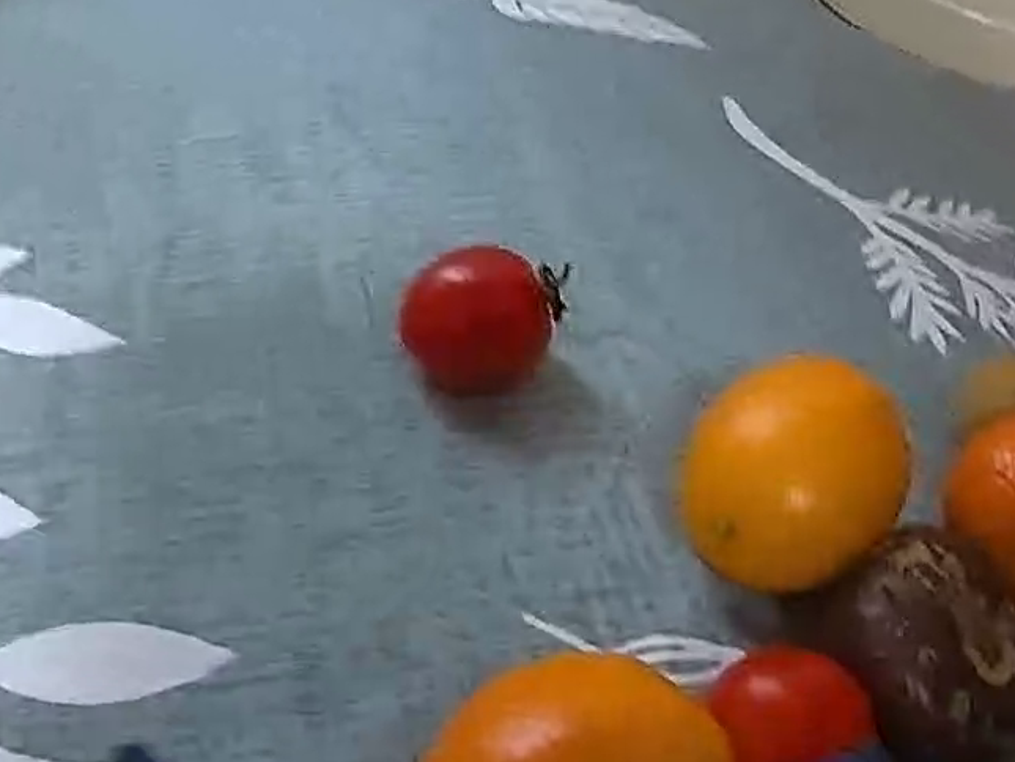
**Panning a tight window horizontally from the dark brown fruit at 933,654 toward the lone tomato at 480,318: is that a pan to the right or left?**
Left

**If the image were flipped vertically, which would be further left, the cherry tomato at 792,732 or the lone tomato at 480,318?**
The lone tomato

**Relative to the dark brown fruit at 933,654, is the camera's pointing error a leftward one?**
Yes

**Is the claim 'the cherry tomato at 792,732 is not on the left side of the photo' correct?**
Yes

